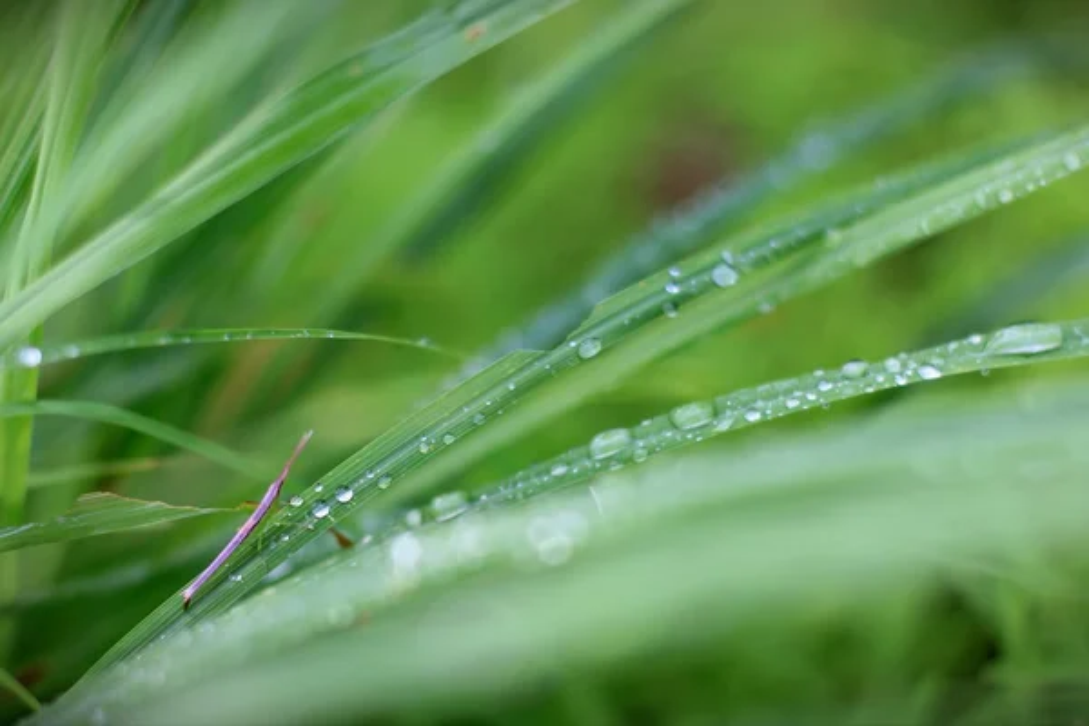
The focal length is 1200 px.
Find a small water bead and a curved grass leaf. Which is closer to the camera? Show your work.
Small water bead: pixel (1024, 340), depth ~ 9.6 cm
Curved grass leaf: pixel (755, 189), depth ~ 13.6 cm
Depths: 9.6 < 13.6
Closer to the camera: small water bead
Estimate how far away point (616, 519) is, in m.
0.08
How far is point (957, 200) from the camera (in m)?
0.10
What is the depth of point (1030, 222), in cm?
17.9
